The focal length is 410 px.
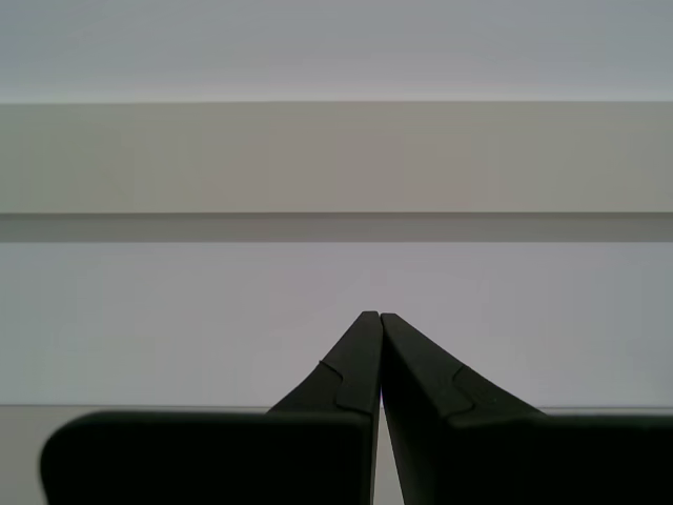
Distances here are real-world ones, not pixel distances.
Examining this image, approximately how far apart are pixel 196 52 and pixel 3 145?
25.3 centimetres

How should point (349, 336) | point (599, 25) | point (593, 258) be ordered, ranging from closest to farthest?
point (349, 336) → point (599, 25) → point (593, 258)

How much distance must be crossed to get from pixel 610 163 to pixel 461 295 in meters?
0.24

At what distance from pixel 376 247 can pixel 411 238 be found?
49mm

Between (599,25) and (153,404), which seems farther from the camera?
(153,404)

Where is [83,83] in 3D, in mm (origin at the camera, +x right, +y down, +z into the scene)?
(-307, -202, 475)

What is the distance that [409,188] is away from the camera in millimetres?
478

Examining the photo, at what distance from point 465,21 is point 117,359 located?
0.66 metres

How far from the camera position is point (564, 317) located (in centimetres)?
57.3

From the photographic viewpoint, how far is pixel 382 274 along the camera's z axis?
56.7 cm

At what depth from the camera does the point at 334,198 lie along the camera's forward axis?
48.4cm

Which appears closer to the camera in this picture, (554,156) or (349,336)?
(349,336)

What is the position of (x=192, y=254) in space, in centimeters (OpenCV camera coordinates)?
(-21.0, -0.1, 56.7)

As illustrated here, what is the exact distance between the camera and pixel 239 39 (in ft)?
1.51

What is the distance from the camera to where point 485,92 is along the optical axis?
470 millimetres

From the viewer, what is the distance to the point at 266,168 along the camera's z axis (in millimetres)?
476

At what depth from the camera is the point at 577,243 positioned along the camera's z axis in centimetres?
54.7

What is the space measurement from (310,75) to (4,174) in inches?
15.22

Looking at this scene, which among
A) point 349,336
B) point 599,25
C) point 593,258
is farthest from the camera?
point 593,258

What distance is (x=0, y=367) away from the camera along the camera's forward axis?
61.5 centimetres

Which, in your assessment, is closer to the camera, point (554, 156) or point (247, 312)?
point (554, 156)

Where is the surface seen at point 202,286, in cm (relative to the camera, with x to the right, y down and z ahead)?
(-20.1, 4.6, 57.9)

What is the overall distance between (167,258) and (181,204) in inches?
4.46
